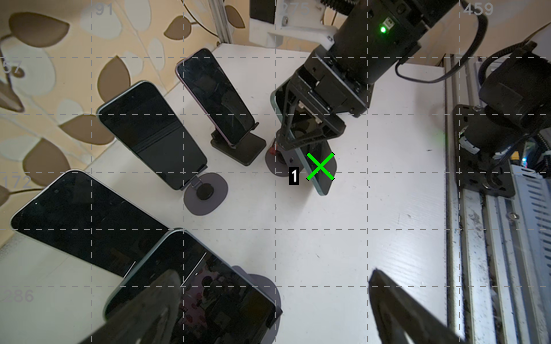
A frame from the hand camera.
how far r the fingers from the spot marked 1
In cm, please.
18.1
